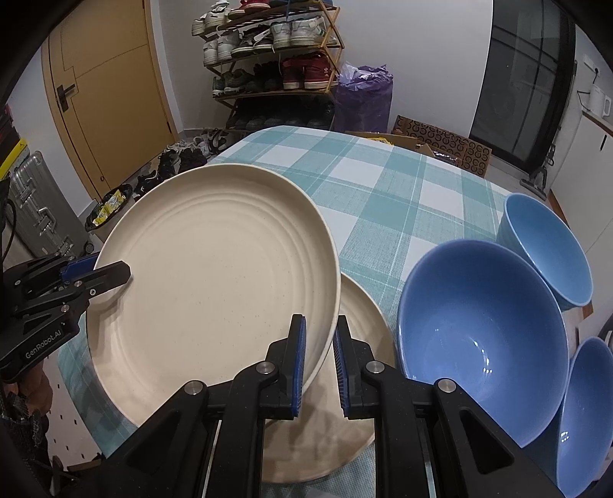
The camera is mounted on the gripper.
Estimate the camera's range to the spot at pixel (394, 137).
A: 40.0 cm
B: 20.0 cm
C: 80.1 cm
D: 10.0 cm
C
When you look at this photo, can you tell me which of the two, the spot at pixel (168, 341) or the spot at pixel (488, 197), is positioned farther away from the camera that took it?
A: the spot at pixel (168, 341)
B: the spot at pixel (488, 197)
B
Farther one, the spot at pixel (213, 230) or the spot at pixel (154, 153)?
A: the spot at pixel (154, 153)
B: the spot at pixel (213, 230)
A
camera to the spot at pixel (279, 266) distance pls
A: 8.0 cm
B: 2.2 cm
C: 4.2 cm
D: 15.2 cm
D
